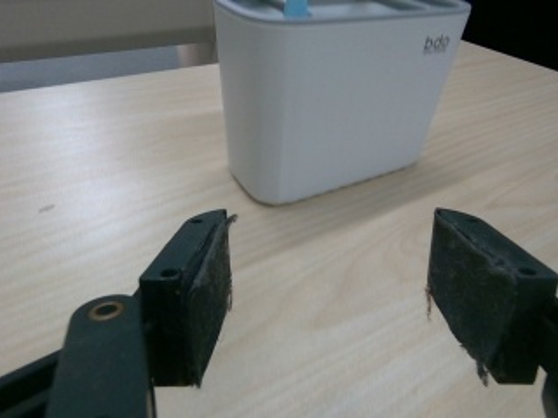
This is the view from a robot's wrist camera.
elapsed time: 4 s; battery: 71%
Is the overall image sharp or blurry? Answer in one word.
Blurry
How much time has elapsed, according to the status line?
The elapsed time is 4 seconds.
is the camera less than 6 inches away from the surface at (163, 274)
yes
Range to the surface at (100, 286)?
7.5 inches
does the container near (333, 96) exceed 17 inches in distance from the camera
no
Given the surface at (82, 154) and the surface at (156, 61), return the one farther from the camera.
the surface at (156, 61)
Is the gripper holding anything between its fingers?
No, it's empty.
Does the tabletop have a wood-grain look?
Yes, the tabletop has a light wood-grain look.
